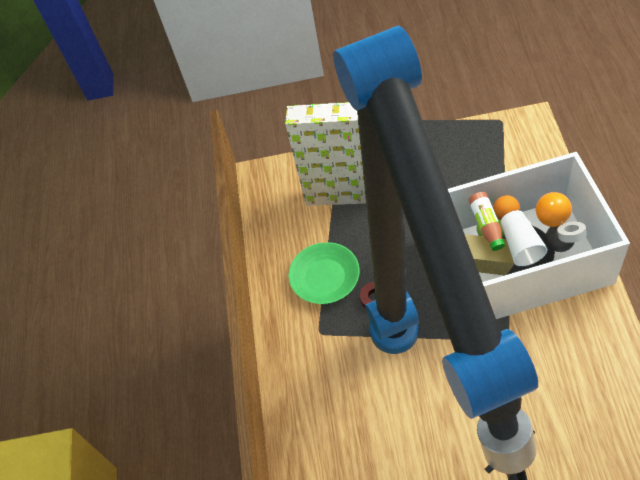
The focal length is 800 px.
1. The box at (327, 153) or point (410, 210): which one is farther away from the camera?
The box at (327, 153)
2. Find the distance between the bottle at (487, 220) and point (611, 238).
1 foot
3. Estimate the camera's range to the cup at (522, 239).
6 feet
